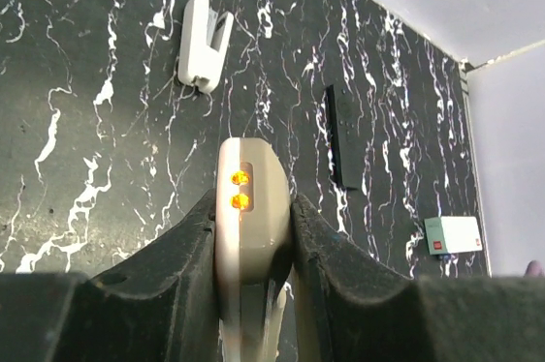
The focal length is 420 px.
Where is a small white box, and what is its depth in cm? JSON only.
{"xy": [452, 230], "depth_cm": 65.4}
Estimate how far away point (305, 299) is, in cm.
9.1
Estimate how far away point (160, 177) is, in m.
0.398
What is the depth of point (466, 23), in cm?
83.7
